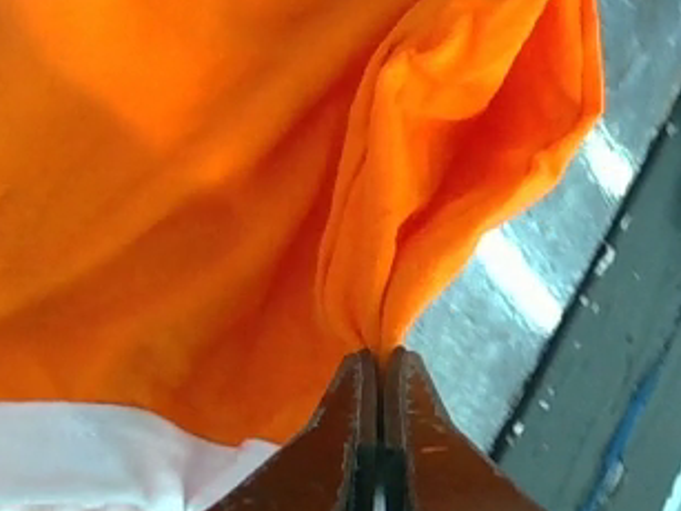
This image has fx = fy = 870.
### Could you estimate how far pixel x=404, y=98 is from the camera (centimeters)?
16.6

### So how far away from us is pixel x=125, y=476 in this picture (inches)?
7.0

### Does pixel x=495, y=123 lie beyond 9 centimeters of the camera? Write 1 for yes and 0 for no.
1

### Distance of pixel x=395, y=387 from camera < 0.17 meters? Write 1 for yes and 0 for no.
1

